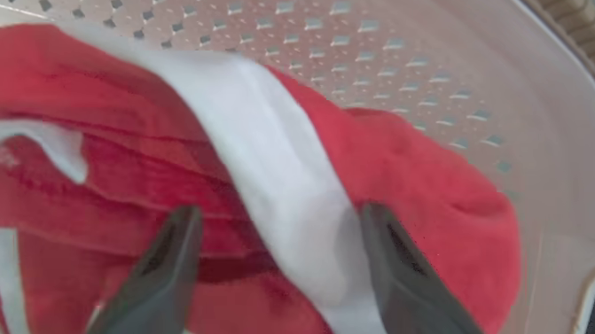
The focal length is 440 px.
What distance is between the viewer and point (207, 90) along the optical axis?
0.308ft

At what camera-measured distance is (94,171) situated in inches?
4.34

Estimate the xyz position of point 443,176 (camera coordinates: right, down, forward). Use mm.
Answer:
(39, 3, 116)

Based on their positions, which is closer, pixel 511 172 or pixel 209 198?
pixel 209 198

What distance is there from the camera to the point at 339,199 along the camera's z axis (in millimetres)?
105

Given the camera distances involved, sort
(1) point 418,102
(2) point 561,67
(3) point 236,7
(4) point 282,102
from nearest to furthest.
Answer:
1. (4) point 282,102
2. (2) point 561,67
3. (3) point 236,7
4. (1) point 418,102

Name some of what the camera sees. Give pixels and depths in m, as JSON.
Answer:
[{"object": "clothing", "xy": [431, 181], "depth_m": 0.114}]

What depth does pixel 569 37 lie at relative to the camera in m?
0.121

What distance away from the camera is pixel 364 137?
0.110m

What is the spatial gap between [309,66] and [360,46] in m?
0.031

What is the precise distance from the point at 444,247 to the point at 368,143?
3.3 centimetres

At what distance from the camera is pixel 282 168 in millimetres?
100

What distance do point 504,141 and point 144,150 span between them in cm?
13.3

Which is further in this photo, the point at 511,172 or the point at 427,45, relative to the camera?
the point at 511,172

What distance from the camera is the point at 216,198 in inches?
4.32

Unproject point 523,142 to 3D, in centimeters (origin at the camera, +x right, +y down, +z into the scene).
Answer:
(8.6, -0.9, 16.3)

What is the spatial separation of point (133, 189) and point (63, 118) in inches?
1.03

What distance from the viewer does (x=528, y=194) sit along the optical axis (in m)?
0.169
